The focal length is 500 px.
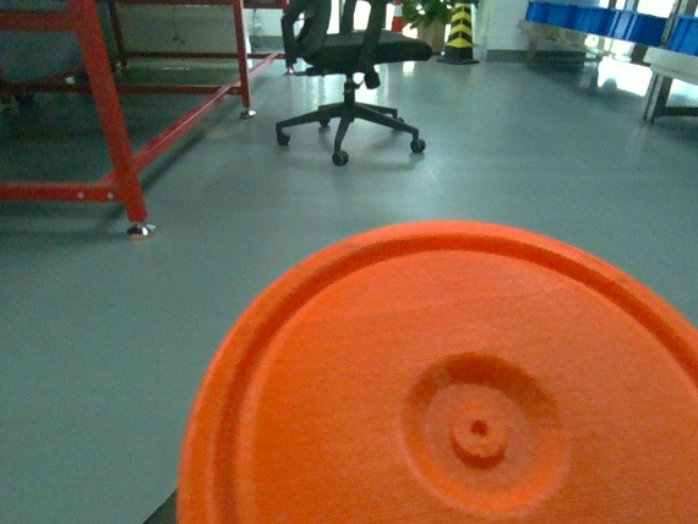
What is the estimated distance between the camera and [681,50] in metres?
2.19

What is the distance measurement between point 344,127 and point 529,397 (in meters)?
2.04

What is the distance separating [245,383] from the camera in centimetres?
9.6

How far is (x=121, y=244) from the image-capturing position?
4.589 feet

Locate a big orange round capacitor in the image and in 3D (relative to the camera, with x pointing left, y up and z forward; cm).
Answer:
[476,419], at (-2.2, -2.8, 8.5)

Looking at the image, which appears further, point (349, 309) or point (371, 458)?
point (349, 309)

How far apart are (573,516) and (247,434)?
5.7 centimetres

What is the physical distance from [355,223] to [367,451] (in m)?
1.43

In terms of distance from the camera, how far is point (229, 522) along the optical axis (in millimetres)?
80

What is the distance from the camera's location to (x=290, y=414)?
91mm

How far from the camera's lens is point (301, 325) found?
10.3 centimetres

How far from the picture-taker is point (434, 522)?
0.08m

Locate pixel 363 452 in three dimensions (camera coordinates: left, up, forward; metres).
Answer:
(-0.002, -0.033, 0.085)

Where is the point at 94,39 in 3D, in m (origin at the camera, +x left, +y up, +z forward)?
(0.596, 0.522, 1.175)

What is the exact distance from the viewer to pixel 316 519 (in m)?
0.08

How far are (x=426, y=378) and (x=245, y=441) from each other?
0.115ft
